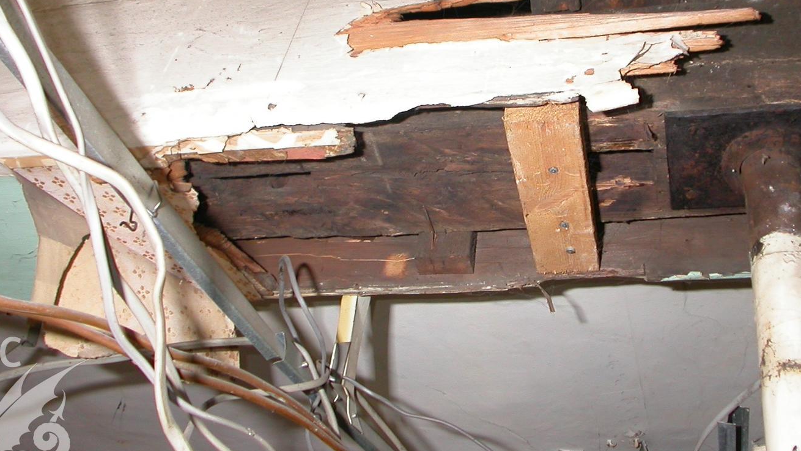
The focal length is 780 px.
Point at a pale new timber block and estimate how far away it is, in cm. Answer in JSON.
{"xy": [554, 186], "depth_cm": 58.2}
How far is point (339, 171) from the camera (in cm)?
61.8
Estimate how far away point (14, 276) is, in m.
0.726
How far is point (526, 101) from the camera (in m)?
0.536
